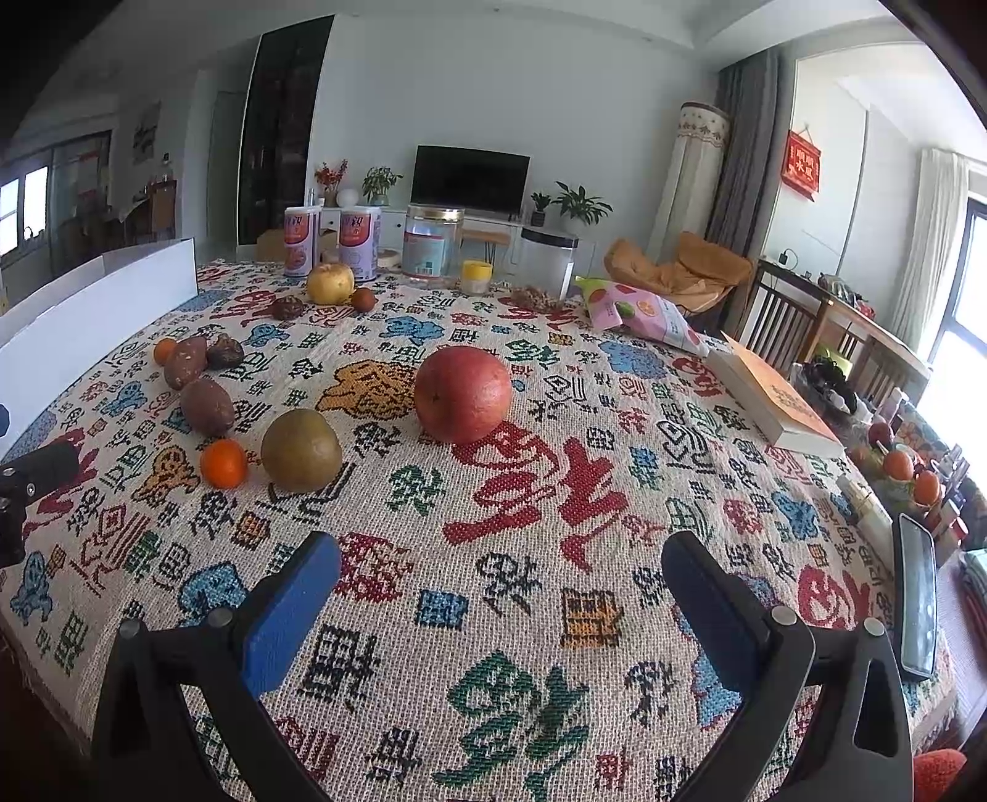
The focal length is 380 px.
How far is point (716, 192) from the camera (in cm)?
203.1
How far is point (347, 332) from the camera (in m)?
0.386
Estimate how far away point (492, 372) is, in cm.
23.8
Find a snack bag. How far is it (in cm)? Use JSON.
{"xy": [615, 305], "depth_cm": 48.6}
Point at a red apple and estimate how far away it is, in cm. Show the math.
Pixel: (461, 385)
Edge pixels: (462, 345), (462, 443)
Size in the image = 443 − 345 = 98 px
Actual size ≈ 6.3 cm
Depth = focal length × actual size ÷ size in the image = 380 × 6.3 ÷ 98 = 24.4 cm
